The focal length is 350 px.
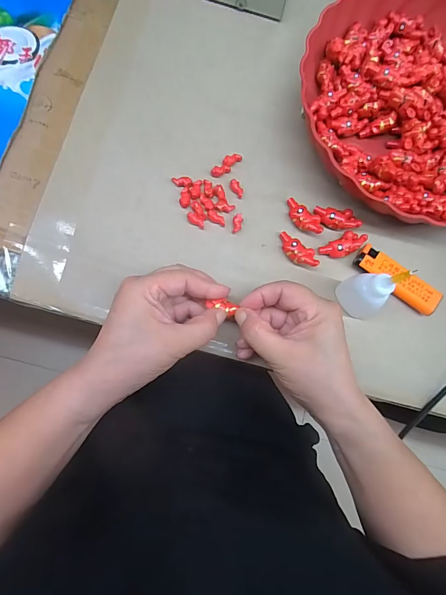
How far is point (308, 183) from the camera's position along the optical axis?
329 mm

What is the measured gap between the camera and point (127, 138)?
31.9cm

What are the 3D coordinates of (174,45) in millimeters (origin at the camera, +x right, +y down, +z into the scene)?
(-47, -244, 337)

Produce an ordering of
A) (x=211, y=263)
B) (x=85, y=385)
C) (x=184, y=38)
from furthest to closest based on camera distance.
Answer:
(x=184, y=38) > (x=211, y=263) > (x=85, y=385)

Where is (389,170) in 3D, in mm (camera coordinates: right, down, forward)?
(145, -111, 304)

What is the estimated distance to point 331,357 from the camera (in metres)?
0.25

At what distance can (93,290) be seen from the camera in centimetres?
30.0

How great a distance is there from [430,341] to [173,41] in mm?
374

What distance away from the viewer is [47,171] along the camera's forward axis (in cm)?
31.0

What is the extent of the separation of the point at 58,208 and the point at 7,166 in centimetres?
6.0

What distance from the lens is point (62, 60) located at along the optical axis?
13.05 inches

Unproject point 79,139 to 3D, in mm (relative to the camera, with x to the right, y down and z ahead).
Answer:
(-131, -144, 318)

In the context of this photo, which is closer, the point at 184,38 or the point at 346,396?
the point at 346,396

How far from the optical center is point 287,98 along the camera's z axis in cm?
34.3

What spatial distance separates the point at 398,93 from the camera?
0.32 meters

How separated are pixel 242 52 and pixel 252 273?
8.95 inches

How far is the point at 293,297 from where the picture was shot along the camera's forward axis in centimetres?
26.2

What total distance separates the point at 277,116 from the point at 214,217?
0.416 feet

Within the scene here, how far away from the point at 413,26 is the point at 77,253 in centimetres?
39.9

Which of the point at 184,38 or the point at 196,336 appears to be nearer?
the point at 196,336

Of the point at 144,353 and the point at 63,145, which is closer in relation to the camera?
the point at 144,353

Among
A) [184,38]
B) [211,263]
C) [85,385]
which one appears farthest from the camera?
[184,38]

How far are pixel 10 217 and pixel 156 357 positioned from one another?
188 millimetres
